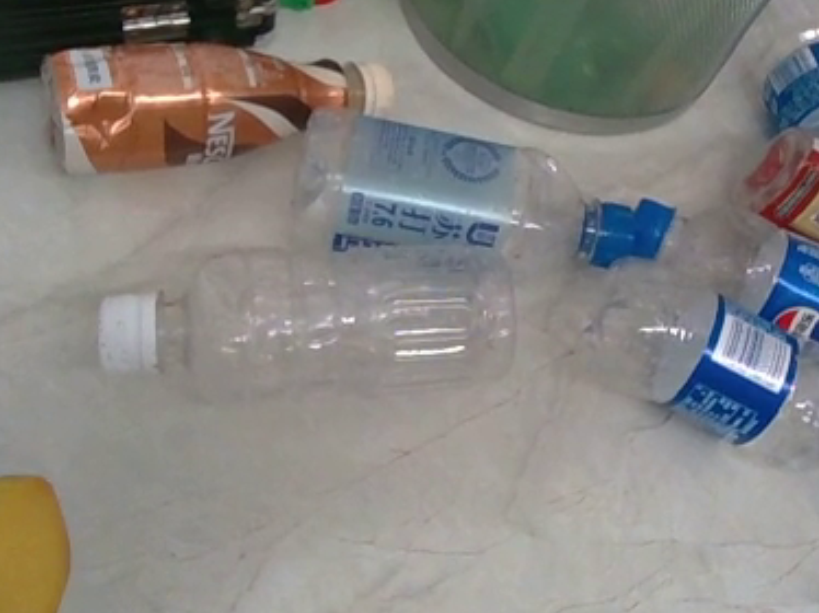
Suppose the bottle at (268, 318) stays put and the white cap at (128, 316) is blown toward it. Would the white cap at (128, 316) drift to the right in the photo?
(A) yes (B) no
(A)
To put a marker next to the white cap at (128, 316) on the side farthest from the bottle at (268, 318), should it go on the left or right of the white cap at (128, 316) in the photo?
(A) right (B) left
(B)
